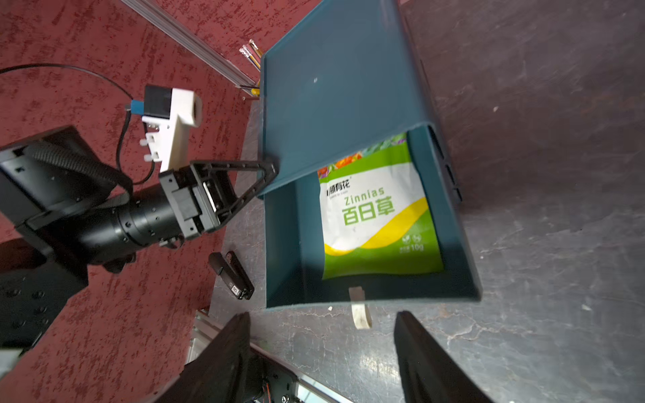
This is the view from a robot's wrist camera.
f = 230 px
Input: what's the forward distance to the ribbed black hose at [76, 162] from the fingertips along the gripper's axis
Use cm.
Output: approximately 12.2 cm
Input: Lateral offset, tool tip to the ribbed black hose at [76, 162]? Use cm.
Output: 21.0 cm left
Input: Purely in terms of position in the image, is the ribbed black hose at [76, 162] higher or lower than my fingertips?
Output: higher
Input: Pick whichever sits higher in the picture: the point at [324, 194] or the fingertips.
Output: the point at [324, 194]
